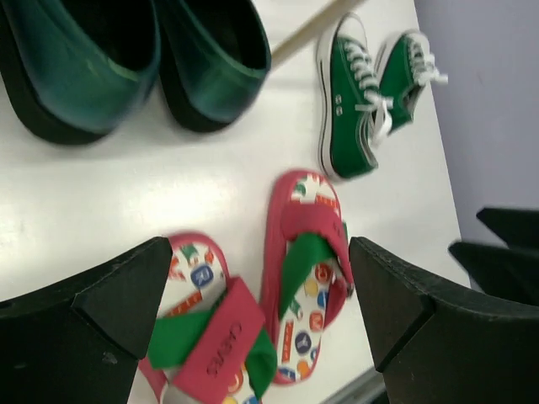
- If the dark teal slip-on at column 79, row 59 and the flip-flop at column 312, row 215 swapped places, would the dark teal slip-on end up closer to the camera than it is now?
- no
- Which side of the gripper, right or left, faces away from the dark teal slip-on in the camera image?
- right
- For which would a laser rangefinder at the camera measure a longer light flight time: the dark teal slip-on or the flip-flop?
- the flip-flop
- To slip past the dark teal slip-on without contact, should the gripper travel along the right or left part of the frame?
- right
